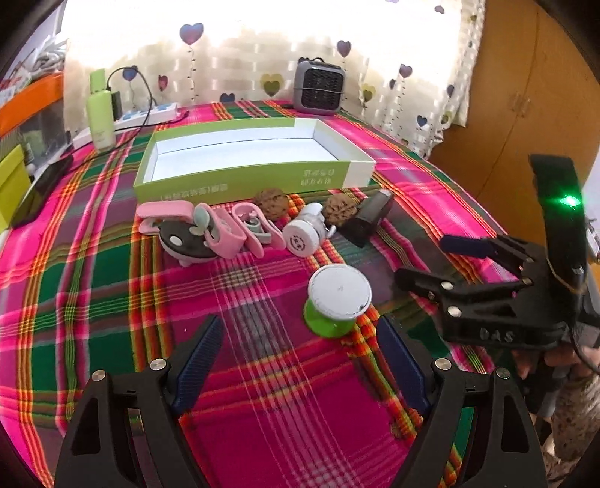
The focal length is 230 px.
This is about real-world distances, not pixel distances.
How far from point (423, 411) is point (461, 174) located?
1124 mm

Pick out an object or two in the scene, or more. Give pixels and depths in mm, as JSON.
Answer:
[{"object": "spool", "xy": [337, 300], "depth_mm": 113}, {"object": "white round jar", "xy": [303, 235], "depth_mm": 152}]

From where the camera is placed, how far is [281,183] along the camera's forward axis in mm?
204

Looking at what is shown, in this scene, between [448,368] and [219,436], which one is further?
[219,436]

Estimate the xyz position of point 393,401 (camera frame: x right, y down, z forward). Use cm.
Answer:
(5.5, 8.5, 10.7)

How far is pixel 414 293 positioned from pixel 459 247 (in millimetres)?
83

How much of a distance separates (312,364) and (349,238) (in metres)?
0.109

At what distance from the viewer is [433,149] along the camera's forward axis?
2.881 ft

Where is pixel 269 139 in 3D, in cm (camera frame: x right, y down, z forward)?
(-4.3, -16.9, 30.5)

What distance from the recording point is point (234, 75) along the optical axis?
1.505 ft

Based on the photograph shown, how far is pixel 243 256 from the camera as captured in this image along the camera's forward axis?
16.2cm

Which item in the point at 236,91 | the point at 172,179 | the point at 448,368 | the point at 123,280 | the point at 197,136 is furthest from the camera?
the point at 236,91

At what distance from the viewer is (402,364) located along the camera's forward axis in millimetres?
78

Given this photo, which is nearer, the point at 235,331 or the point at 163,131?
the point at 235,331

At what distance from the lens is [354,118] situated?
0.512 m

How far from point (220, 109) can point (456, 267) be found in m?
0.528

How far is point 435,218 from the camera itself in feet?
0.784

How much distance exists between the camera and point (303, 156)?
283mm
